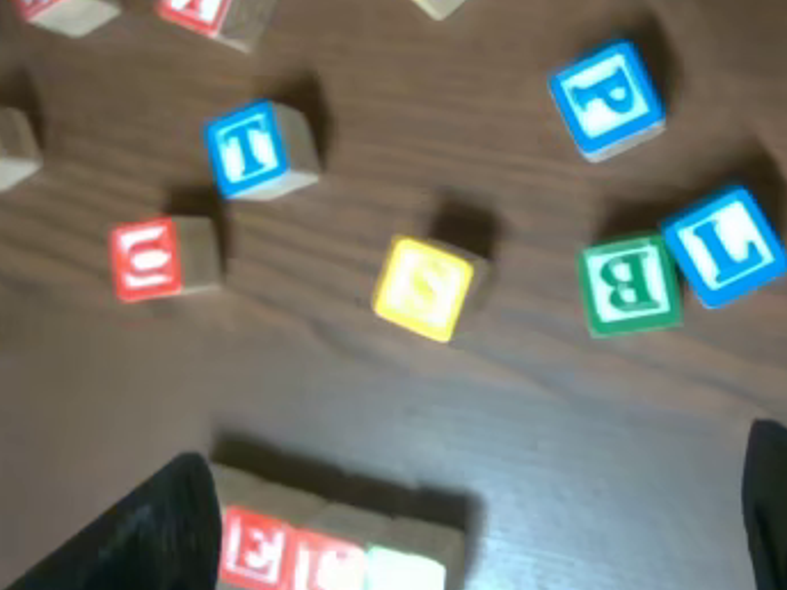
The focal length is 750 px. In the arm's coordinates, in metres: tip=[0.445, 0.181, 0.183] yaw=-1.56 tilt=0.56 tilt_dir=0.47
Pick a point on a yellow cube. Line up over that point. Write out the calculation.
Yellow cube: pixel (422, 296)
Where the gripper would land: (597, 355)
Error right in the image ≈ -0.059 m
Error up in the image ≈ 0.022 m
Image right, in the arm's axes = (cos(yaw), sin(yaw)) = (cos(-1.56), sin(-1.56)) = (0.011, -1.000)
Image up, in the arm's axes = (-sin(yaw), cos(yaw)) = (1.000, 0.011)
Move = error right · image right + error up · image up = -0.059 · (0.011, -1.000) + 0.022 · (1.000, 0.011) = (0.021, 0.059) m
Goal = tip + move = (0.445, 0.181) + (0.021, 0.059) = (0.466, 0.240) m
Length of the move = √(0.021² + 0.059²) = 0.063 m
Lined up before moving (within 0.02 m)? 0.063 ≥ 0.02, so no
